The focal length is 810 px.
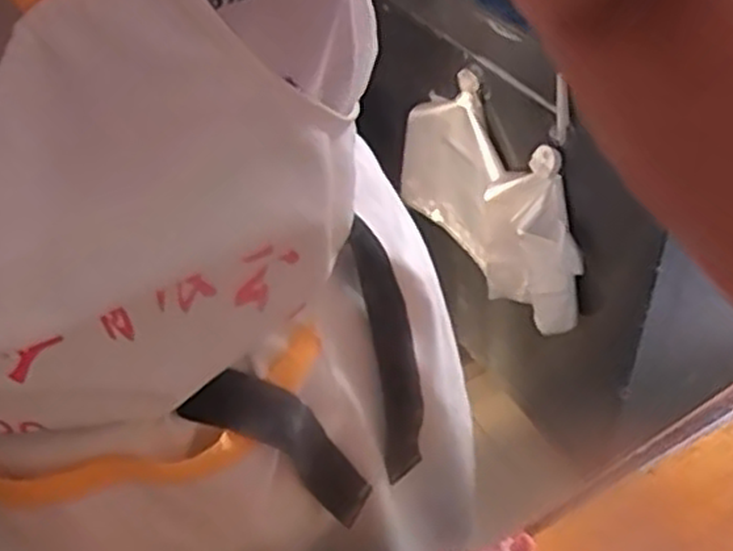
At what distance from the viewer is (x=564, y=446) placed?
1.400 meters

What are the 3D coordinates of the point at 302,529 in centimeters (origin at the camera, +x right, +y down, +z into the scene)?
(-4.2, 16.6, 53.3)

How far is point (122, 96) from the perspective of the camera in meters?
0.228

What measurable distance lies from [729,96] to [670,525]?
30.9 cm

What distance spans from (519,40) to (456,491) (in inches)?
22.38

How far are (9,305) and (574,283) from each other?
949mm

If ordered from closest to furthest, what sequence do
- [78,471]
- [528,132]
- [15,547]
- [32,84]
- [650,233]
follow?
[32,84]
[78,471]
[15,547]
[650,233]
[528,132]

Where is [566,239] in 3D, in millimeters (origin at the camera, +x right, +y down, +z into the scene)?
(267, -47, 1080)

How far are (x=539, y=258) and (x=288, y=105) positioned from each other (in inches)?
33.52

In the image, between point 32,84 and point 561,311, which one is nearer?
point 32,84

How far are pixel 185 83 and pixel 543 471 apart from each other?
1.372m

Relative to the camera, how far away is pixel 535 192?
1071 mm

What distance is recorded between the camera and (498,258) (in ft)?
3.968

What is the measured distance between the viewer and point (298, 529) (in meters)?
0.531

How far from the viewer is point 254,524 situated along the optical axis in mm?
496

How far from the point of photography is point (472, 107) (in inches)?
45.11

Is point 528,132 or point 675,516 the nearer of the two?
point 675,516

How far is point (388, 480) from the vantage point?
594 millimetres

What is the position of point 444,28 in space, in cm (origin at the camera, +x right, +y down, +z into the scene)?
(10.6, -33.5, 108.7)

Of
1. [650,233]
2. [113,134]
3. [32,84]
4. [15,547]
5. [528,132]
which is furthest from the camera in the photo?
[528,132]

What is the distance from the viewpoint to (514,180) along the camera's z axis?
1095 mm

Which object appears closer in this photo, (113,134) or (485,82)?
(113,134)

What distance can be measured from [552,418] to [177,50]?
4.088 ft
